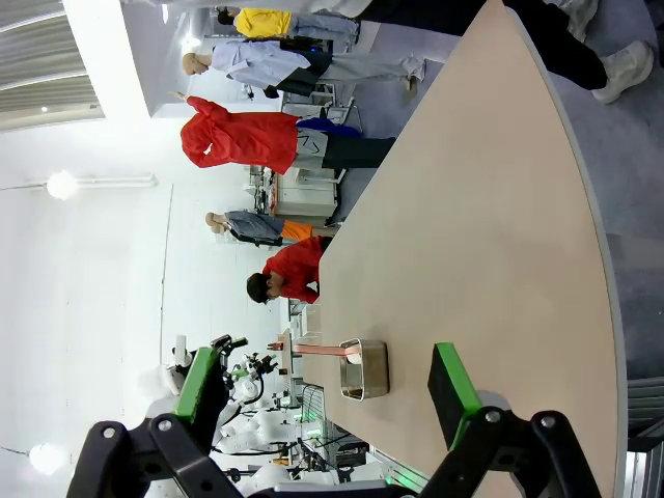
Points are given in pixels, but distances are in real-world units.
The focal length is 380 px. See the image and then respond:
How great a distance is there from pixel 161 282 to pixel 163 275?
105 mm

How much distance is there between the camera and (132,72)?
10.461ft

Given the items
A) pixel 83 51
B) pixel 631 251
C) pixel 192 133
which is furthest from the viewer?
pixel 83 51

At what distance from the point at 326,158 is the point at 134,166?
11.314 feet

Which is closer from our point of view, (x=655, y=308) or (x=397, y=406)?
(x=397, y=406)

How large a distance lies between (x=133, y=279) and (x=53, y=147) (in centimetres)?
218.6

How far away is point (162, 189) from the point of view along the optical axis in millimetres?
5042

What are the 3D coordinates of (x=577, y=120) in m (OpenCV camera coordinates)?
(0.936, -0.520, 1.160)

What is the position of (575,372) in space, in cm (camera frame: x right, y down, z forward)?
(21.3, 10.2, 27.2)

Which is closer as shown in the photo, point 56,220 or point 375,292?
point 375,292

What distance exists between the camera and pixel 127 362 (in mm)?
4112

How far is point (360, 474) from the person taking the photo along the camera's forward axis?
3.419ft

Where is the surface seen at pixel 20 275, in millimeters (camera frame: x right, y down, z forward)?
(-4252, 257, 3838)

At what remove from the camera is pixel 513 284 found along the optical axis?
0.370 metres

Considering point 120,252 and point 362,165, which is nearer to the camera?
point 362,165

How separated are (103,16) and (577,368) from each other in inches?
153.26

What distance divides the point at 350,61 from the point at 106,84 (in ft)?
9.181

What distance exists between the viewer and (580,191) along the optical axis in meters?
0.277

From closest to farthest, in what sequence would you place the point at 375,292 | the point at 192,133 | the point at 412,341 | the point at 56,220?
the point at 412,341, the point at 375,292, the point at 192,133, the point at 56,220

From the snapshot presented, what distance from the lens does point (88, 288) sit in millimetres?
4206

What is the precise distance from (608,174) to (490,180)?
3.324ft

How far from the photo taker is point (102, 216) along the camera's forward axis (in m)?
4.579

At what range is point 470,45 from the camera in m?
0.436
